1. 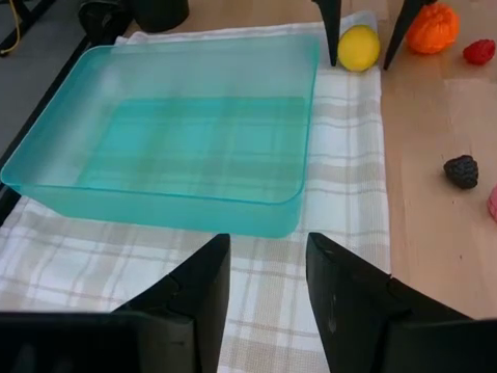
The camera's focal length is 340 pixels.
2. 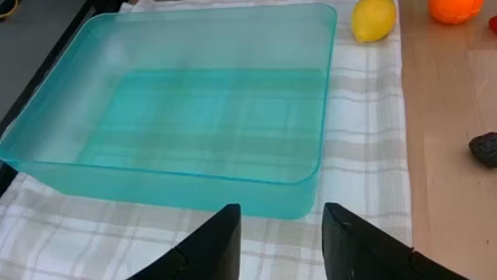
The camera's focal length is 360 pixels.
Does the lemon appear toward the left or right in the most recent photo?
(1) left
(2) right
(2)
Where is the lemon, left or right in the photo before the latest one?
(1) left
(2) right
(2)
